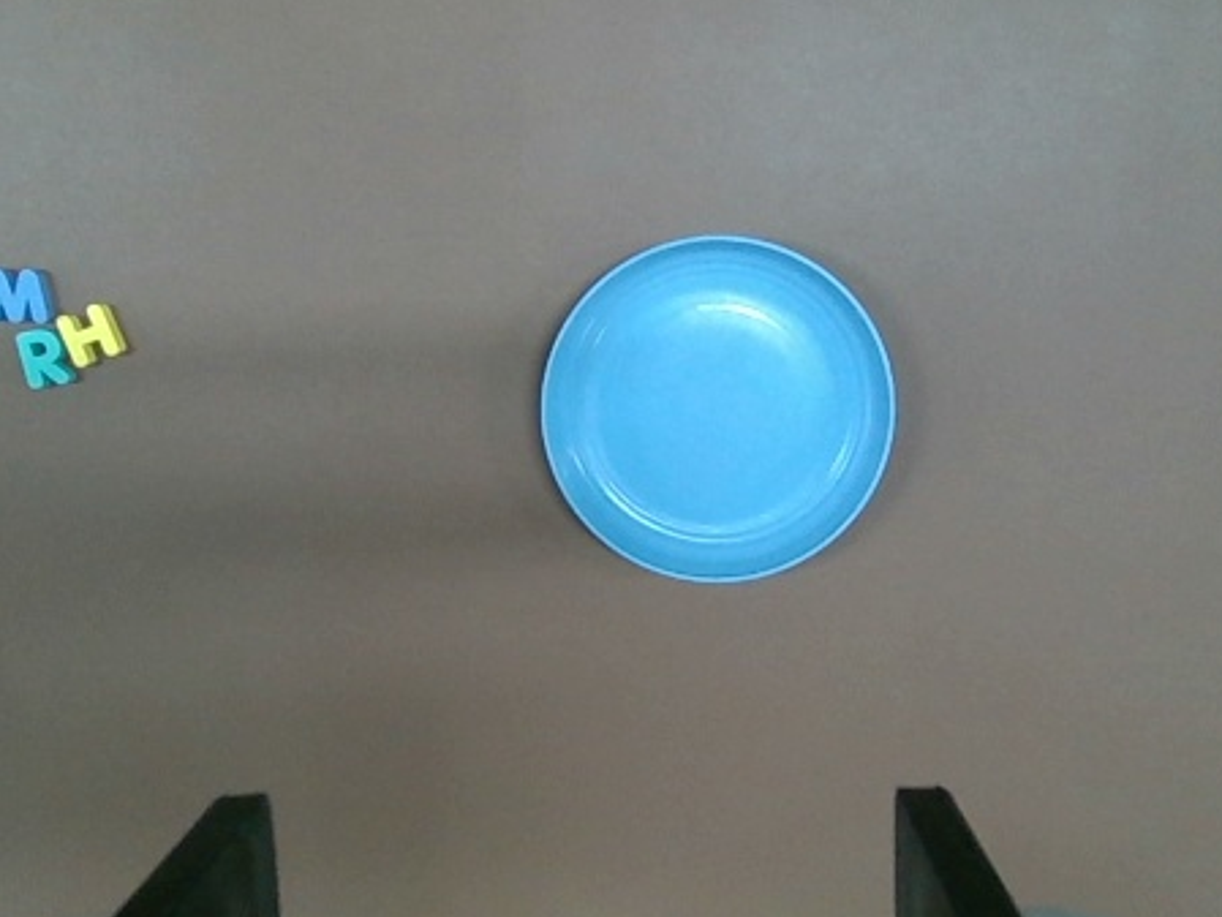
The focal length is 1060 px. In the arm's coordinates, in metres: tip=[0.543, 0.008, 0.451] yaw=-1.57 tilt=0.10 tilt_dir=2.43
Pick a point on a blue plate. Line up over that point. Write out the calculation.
Blue plate: at (719, 401)
Where the gripper would land: (680, 375)
Gap right in the image: about 0.023 m
Gap up in the image: about -0.015 m
Image right, in the arm's axes = (cos(yaw), sin(yaw)) = (cos(-1.57), sin(-1.57)) = (0.001, -1.000)
Image up, in the arm's axes = (-sin(yaw), cos(yaw)) = (1.000, 0.001)
Move = gap right * image right + gap up * image up = 0.023 * (0.001, -1.000) + (-0.015) * (1.000, 0.001) = (-0.015, -0.023) m
Target = tip + move = (0.543, 0.008) + (-0.015, -0.023) = (0.528, -0.015) m
Distance to move = sqrt((-0.015)^2 + (-0.023)^2) = 0.027 m
Already lined up (within 0.02 m)? 0.027 >= 0.02, so no
